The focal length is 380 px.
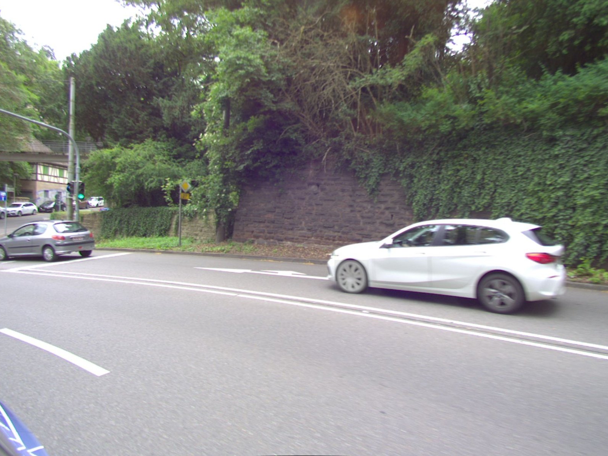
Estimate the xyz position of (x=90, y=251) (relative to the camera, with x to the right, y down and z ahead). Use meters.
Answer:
(-7.63, 0.81, 13.54)

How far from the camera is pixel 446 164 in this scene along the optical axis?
11.0 meters

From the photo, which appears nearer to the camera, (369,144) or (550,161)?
(550,161)

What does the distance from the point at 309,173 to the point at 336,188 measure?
1331 millimetres

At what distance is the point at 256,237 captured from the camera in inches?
596

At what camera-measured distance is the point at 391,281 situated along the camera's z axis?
6923 mm

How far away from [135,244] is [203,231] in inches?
117

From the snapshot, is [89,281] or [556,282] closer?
[556,282]

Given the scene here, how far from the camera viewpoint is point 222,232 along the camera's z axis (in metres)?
16.3

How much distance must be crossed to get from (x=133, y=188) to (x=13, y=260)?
6.15m

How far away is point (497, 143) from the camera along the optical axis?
10177mm

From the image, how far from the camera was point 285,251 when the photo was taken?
44.3 ft

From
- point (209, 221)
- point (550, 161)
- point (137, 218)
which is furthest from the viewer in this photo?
point (137, 218)

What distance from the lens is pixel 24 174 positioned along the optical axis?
45.9 meters

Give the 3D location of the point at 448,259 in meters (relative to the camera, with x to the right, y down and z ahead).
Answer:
(2.41, 0.51, 6.31)

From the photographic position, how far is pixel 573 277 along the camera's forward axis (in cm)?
526

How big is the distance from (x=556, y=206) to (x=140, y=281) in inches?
397

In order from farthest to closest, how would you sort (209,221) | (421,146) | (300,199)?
(209,221)
(300,199)
(421,146)

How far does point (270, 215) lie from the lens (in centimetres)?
1487

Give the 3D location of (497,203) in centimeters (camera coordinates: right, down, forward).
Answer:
(515, -63, 1005)

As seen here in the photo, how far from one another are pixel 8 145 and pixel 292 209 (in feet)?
119

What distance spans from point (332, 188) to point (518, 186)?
5.93m

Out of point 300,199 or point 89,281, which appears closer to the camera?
point 89,281
